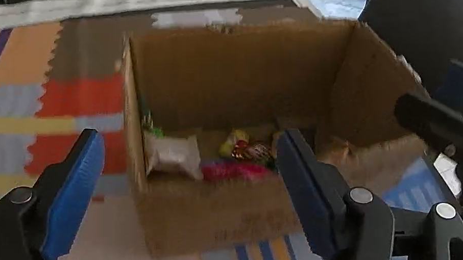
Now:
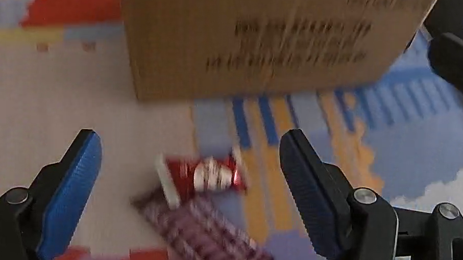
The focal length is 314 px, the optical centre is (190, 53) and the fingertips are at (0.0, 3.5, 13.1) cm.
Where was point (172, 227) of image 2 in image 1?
out of view
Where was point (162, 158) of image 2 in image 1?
out of view
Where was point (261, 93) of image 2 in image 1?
[262, 239]
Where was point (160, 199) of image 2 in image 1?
out of view
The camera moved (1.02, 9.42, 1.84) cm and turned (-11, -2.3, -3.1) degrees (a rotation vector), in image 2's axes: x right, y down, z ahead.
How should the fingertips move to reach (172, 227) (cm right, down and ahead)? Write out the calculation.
Match in image 1: out of view, so can't triangulate
Depth: about 18.7 cm
Right of the camera: about -1.2 cm
Down from the camera: about 11.7 cm
Offset = (right, down, depth) - fingertips = (-1.2, 11.7, 18.7) - (0.0, 3.5, 13.1) = (-1.2, 8.2, 5.6) cm
Would the fingertips close on that exact spot? no
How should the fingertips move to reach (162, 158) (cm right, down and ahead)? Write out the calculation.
Match in image 1: out of view, so can't triangulate
Depth: about 20.7 cm
Right of the camera: about -1.9 cm
Down from the camera: about 7.2 cm
Offset = (right, down, depth) - fingertips = (-1.9, 7.2, 20.7) - (0.0, 3.5, 13.1) = (-1.9, 3.7, 7.6) cm
Would the fingertips close on that exact spot? no
